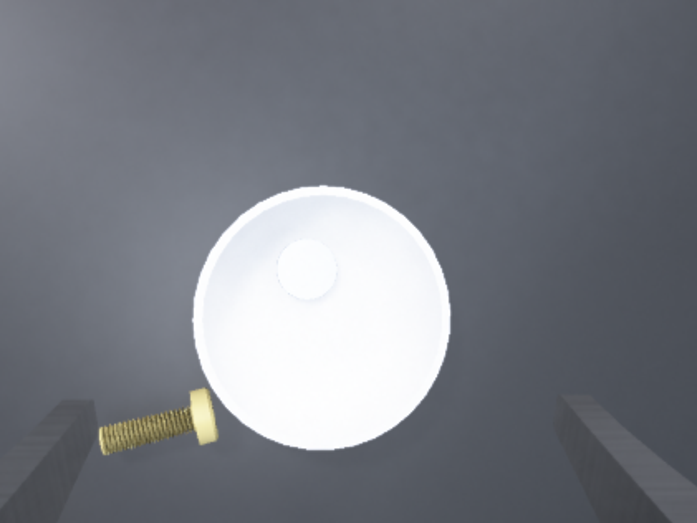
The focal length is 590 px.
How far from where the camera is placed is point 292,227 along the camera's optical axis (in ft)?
0.73

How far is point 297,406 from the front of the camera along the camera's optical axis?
21.9cm

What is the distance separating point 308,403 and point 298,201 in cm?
7.5

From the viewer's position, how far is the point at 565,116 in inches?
10.42

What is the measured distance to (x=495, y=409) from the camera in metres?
0.25

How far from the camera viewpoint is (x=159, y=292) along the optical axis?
21.8cm

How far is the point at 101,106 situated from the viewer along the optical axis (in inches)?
8.56

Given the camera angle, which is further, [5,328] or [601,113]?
[601,113]

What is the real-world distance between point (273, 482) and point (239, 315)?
65 mm

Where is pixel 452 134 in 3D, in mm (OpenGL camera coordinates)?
(44, 53, -251)

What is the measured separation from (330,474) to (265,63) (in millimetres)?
163

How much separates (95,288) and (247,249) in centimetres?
5.8

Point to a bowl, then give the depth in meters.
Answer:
(330,340), 0.229 meters

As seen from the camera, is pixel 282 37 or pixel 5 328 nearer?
pixel 5 328

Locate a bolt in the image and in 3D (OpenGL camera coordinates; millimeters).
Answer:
(164, 426), at (-64, -57, -203)

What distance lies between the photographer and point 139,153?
22.0 centimetres

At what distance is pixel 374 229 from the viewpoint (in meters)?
0.23

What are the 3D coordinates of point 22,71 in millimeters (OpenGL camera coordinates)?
(-120, 70, -211)
